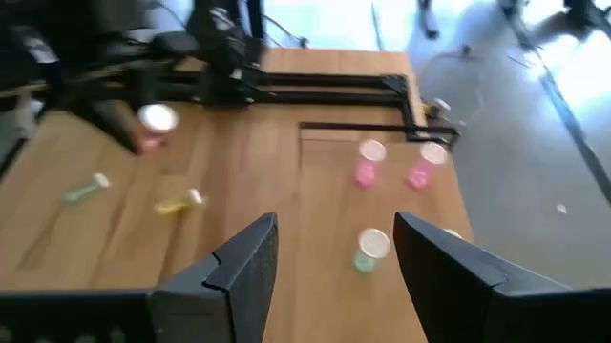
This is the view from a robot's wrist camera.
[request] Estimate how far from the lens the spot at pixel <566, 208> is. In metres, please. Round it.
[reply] 1.47
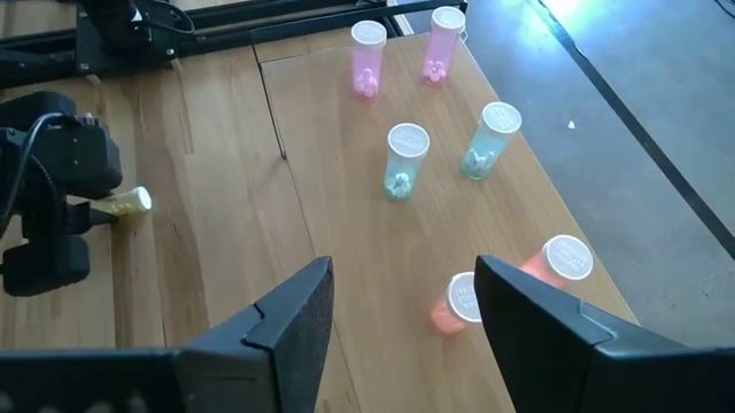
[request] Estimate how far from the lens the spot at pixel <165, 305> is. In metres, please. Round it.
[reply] 0.38
